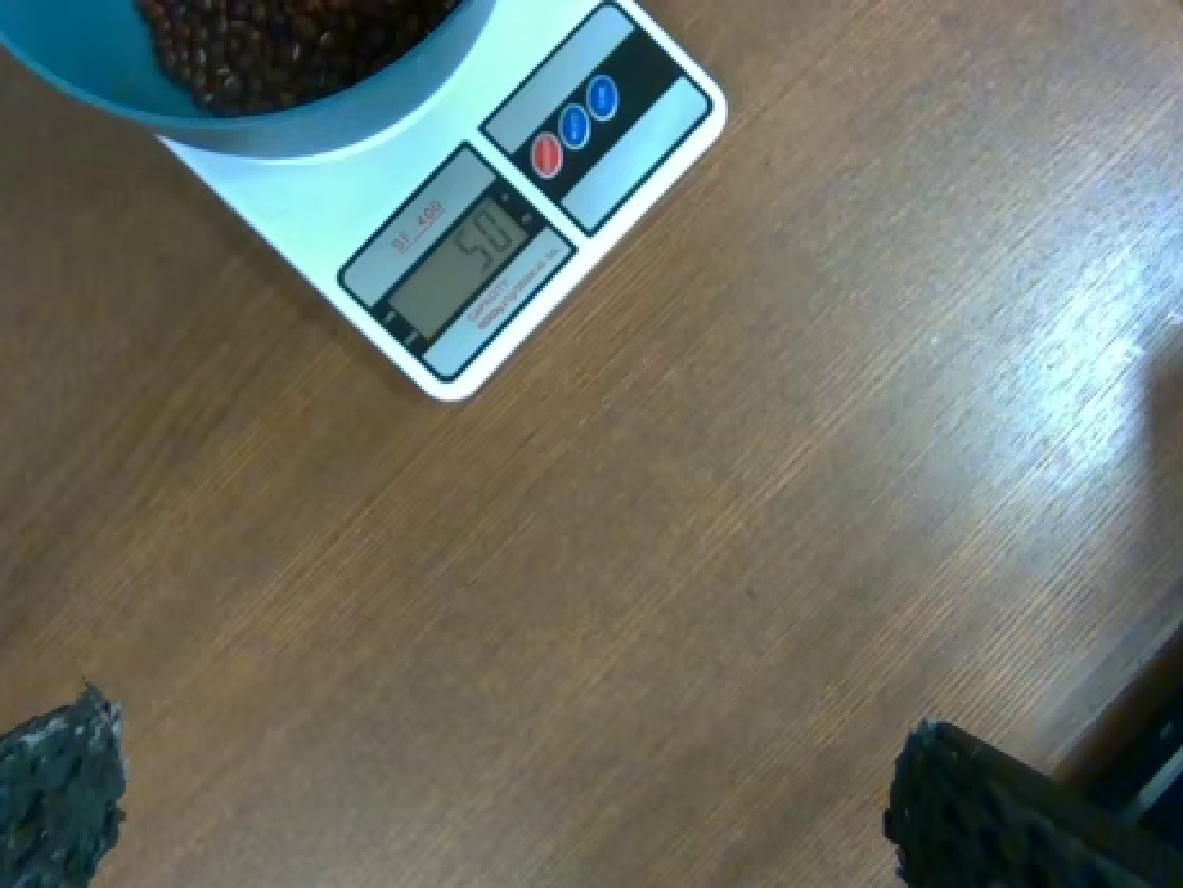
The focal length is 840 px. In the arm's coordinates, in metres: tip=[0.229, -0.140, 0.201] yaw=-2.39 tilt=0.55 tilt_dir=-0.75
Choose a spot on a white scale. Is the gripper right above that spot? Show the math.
White scale: at (448, 222)
Going straight down, the gripper lands at: (543, 609)
Error right in the picture ≈ -0.034 m
Error up in the picture ≈ 0.137 m
Picture right, in the arm's axes = (cos(yaw), sin(yaw)) = (cos(-2.39), sin(-2.39)) = (-0.731, -0.683)
Picture up, in the arm's axes = (-sin(yaw), cos(yaw)) = (0.683, -0.731)
Move = error right × picture right + error up × picture up = -0.034 × (-0.731, -0.683) + 0.137 × (0.683, -0.731) = (0.118, -0.077) m
Target = tip + move = (0.229, -0.140) + (0.118, -0.077) = (0.347, -0.217) m
Distance to move = √(0.118² + (-0.077)²) = 0.141 m
Lined up (within 0.02 m)? 0.141 ≥ 0.02, so no
